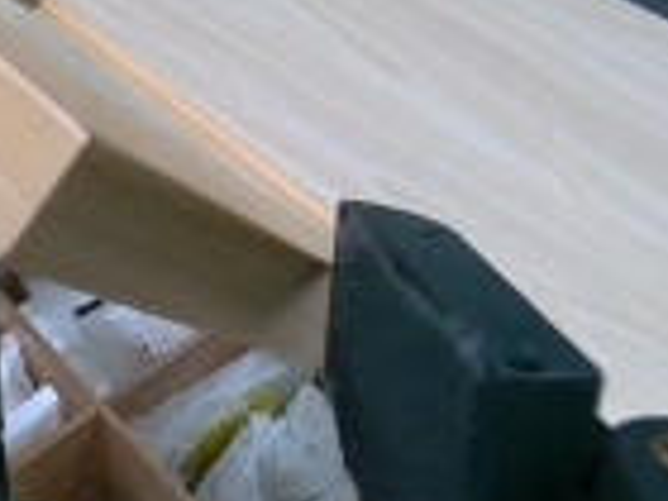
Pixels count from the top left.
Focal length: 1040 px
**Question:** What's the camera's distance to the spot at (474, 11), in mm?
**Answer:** 509 mm

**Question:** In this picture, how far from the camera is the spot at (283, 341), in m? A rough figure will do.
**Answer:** 0.12 m

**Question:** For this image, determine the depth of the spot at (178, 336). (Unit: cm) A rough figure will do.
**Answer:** 31 cm

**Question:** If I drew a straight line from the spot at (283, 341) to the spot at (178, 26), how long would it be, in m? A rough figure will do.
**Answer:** 0.39 m

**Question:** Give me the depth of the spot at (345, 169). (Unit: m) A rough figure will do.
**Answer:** 0.44 m

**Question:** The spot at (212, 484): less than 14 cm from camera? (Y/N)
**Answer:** N

